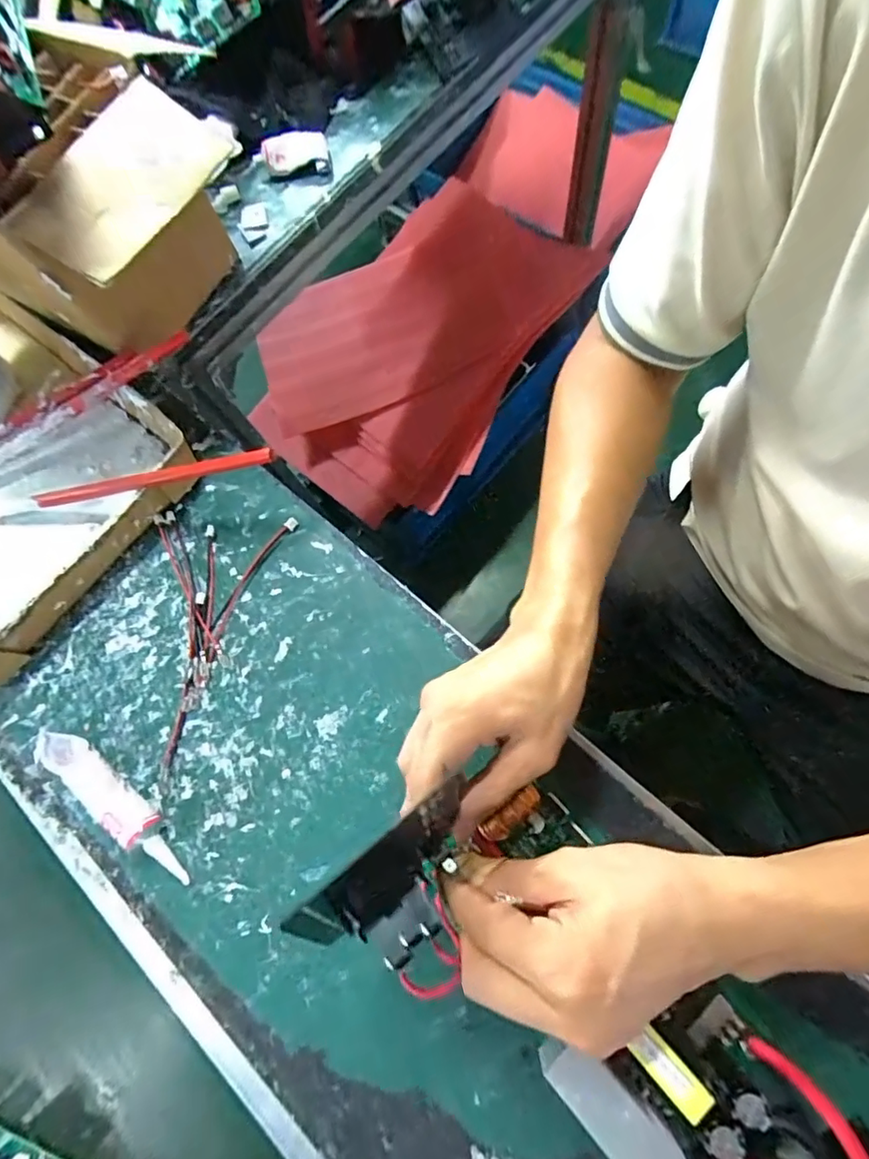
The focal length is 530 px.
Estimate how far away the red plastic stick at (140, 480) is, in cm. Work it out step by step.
Edges: (36, 502), (273, 454)
True size ≈ 17.3 cm
Apparent size = √((273 - 36)² + (502 - 454)²) = 242 px
Depth = focal length × true size / apparent size = 530 × 17.3 / 242 = 37.9 cm
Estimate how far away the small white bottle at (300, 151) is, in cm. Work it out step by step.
Edges: (262, 157), (328, 148)
True size ≈ 6.1 cm
Apparent size = √((328 - 262)² + (157 - 148)²) = 67 px
Depth = focal length × true size / apparent size = 530 × 6.1 / 67 = 48.3 cm
